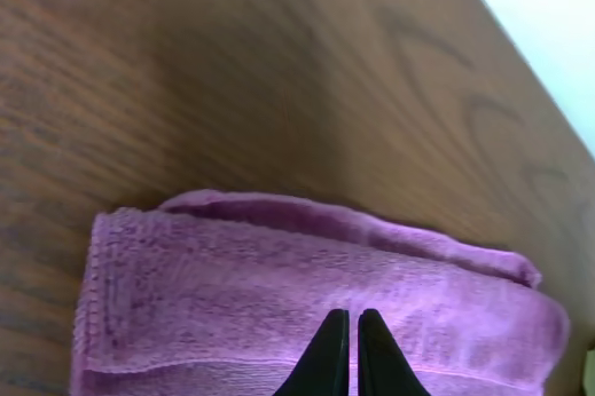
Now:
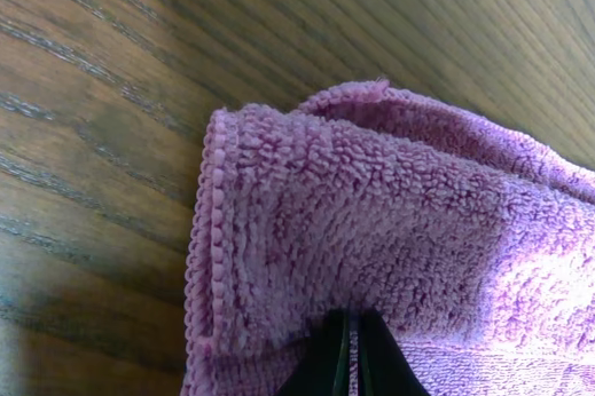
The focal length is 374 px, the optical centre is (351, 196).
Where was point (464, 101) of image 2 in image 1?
[299, 187]
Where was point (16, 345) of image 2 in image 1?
out of view
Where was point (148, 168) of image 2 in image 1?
[50, 255]
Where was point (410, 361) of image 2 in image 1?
[255, 376]
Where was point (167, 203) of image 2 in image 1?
[64, 277]
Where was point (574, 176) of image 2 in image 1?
[393, 232]
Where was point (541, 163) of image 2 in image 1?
[361, 226]
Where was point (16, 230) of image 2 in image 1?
out of view
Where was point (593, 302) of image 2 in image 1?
[407, 323]
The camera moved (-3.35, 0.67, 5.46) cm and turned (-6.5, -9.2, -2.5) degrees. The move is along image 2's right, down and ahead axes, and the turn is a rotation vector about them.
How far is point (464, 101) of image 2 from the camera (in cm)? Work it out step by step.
Same point in image 1: (299, 187)
Lens distortion: small
Corrected for the turn = (299, 187) rotated by (6.5, 9.2, 2.5) degrees = (361, 143)
Shift in x = 361 - 464 = -103 px
Pixels from centre = 361 - 351 = 10 px
Depth = (focal length * move right - pixels from centre * move ahead) / shift = (374 * (-3.35) - 10 * 5.46) / (-103) = (-1252.9 - 54.6) / (-103) = -1307.5 / (-103) = 12.7 cm
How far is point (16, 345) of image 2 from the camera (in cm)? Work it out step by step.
Same point in image 1: out of view, so can't triangulate
Estimated depth ~ 6.6 cm
